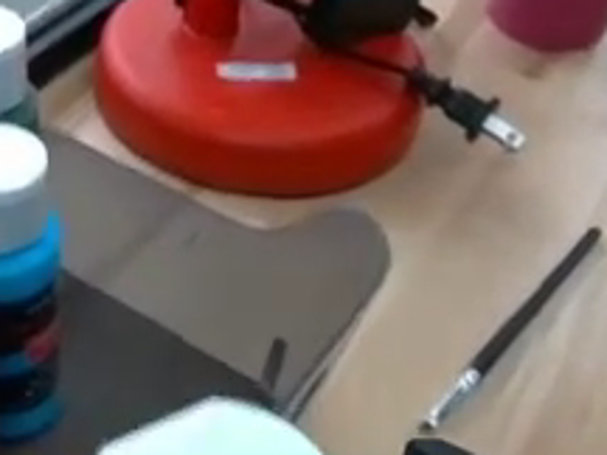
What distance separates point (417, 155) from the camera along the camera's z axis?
0.42 meters

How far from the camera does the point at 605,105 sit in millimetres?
479

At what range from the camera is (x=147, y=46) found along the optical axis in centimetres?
40.2

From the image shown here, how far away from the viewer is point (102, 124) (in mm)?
399

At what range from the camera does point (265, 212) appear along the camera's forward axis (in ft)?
1.24

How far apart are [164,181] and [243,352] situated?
9.5 cm

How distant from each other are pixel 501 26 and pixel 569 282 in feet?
0.60

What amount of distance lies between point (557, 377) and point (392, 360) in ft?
0.19

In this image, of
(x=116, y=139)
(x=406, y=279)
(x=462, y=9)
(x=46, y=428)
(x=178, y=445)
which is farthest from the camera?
(x=462, y=9)

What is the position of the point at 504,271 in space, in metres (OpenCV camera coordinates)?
(0.075, 0.018, 0.378)

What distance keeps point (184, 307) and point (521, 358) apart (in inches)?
4.75

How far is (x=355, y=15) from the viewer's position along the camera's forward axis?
40.7 cm

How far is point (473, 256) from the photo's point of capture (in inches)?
14.96

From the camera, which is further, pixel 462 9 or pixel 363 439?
pixel 462 9

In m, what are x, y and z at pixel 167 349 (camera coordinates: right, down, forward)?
(-0.047, 0.042, 0.313)

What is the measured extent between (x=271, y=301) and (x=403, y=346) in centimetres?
4.9

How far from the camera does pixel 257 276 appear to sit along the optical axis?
0.35 m

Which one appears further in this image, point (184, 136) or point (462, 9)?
point (462, 9)

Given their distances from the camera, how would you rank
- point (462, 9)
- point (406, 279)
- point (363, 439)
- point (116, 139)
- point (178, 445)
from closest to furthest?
point (178, 445) < point (363, 439) < point (406, 279) < point (116, 139) < point (462, 9)

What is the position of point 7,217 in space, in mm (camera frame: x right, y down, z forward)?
(-71, -3, 213)

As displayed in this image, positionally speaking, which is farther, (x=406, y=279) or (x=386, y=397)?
(x=406, y=279)

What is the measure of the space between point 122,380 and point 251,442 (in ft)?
0.71

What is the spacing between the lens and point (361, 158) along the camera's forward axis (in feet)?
1.28
